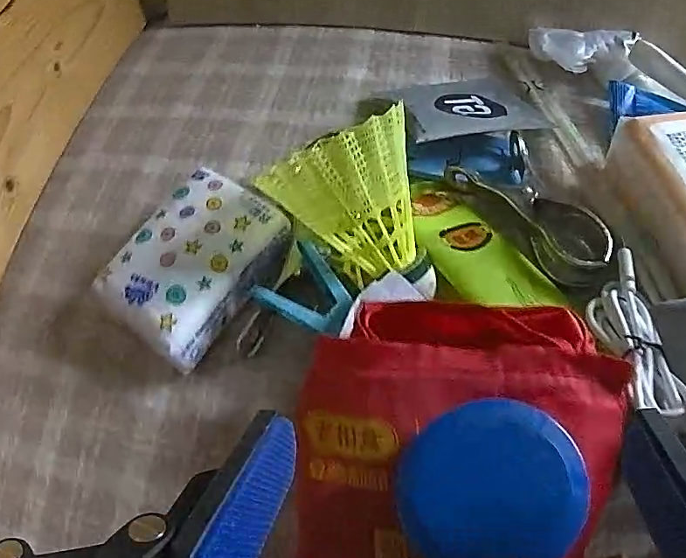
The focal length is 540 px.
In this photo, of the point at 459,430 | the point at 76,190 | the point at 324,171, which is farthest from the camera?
the point at 76,190

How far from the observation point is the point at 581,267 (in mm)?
205

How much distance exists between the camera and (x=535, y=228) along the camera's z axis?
0.218 m

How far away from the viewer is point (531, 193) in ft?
0.756

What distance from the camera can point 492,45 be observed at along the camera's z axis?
31.0cm

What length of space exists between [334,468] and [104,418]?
0.114 m

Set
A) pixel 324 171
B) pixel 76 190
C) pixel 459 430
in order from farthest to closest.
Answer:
1. pixel 76 190
2. pixel 324 171
3. pixel 459 430

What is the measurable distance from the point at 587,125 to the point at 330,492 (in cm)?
22.9

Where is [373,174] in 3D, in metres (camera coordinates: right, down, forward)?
(0.011, -0.039, 0.198)

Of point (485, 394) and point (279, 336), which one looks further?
point (279, 336)

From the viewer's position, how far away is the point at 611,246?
0.206 metres

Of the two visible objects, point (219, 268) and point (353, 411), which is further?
point (219, 268)

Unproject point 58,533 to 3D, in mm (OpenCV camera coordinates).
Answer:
(-126, 104, 187)

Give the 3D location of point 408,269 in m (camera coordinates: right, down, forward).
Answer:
(0.025, -0.003, 0.205)

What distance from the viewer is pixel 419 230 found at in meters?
0.221

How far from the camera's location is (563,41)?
0.904 feet

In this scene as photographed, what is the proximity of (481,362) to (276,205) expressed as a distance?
0.113 m

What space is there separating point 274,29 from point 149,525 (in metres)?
0.324

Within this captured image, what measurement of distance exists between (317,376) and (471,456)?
5.7 cm

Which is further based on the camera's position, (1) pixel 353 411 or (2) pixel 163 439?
(2) pixel 163 439

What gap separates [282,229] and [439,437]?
0.375ft

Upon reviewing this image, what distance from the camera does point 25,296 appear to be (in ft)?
0.800

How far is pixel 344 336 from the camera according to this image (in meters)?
0.189
